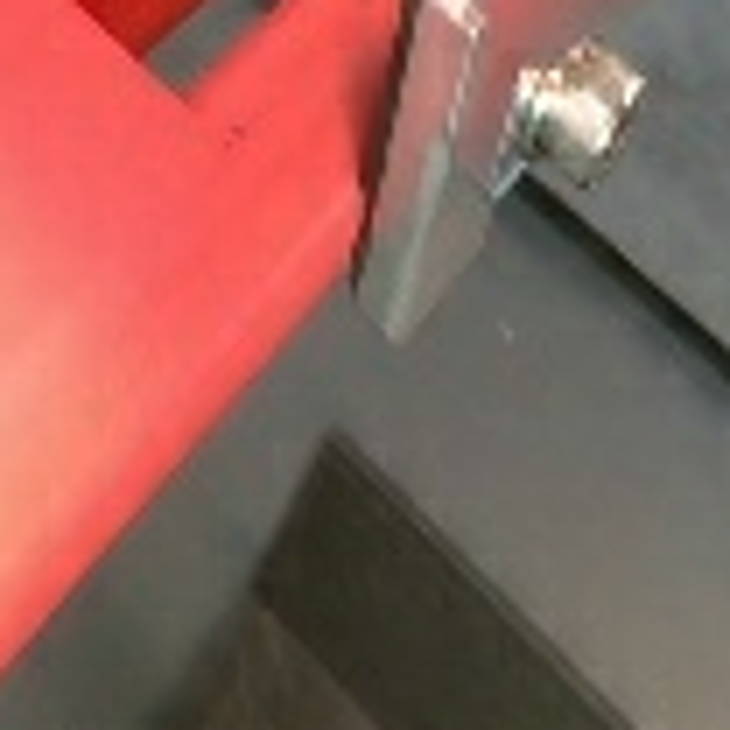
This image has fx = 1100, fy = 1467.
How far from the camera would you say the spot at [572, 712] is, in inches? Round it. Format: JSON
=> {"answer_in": 11}
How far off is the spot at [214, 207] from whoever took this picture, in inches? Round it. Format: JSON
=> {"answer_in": 5}
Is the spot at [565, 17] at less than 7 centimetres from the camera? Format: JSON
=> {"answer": false}
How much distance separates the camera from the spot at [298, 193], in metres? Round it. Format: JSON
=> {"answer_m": 0.13}
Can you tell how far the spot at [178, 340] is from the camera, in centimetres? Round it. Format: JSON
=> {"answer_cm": 12}
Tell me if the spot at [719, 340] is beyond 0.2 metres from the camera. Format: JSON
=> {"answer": true}
